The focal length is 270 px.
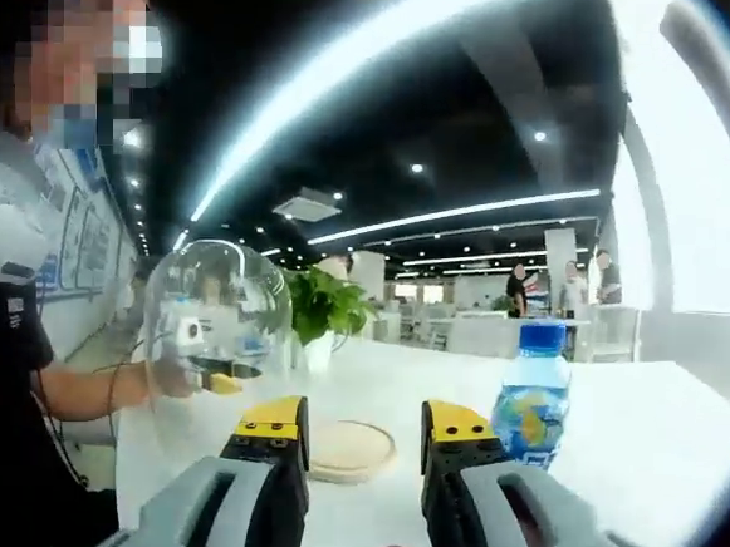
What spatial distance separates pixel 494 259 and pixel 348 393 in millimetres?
5131

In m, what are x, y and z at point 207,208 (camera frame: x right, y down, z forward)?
(-2.932, -1.206, 4.224)

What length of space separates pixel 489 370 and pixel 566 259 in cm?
439.1

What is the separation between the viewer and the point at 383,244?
5545 millimetres

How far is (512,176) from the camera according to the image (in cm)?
307.5

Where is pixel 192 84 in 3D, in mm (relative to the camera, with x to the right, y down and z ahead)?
(-1674, -1833, 1661)

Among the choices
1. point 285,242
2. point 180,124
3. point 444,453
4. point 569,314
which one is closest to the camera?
point 444,453

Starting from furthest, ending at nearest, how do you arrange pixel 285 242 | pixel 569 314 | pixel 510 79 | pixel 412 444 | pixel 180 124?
pixel 285 242, pixel 569 314, pixel 180 124, pixel 510 79, pixel 412 444

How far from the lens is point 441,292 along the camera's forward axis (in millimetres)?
5100

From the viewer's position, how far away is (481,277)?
4.884 m

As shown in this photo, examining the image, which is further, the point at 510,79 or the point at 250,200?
the point at 250,200

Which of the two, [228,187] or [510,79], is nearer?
[510,79]

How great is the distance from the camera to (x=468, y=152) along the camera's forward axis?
281.7 cm

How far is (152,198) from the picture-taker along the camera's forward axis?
11.607 ft

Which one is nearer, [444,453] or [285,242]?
[444,453]

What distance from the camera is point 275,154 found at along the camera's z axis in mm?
3047

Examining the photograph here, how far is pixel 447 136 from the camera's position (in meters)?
2.608

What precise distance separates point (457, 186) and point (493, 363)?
319.0 centimetres

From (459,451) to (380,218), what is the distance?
186.38 inches

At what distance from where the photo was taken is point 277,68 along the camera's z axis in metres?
1.683

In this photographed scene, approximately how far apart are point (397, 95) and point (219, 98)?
178.2 centimetres

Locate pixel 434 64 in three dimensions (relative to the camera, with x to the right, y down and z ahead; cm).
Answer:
(59.4, -180.8, 170.5)

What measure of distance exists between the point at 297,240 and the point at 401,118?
3880mm
